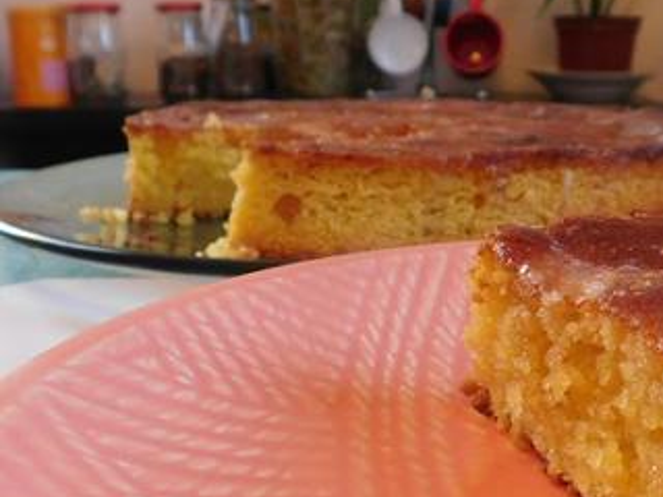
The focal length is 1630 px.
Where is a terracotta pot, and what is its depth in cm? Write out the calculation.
Location: (595, 42)
Edge pixels: (558, 44), (635, 42)
Apparent span = sqrt((635 - 558)^2 + (44 - 42)^2) = 77 px
Physical span ≈ 10.3 cm
Distance from the camera = focal length * physical span / apparent span = 1630 * 10.3 / 77 = 218.0 cm
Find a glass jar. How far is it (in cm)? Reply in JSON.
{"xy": [313, 3], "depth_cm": 211.1}
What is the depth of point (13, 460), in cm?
111.3
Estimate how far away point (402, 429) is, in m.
1.193
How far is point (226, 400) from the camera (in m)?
1.187
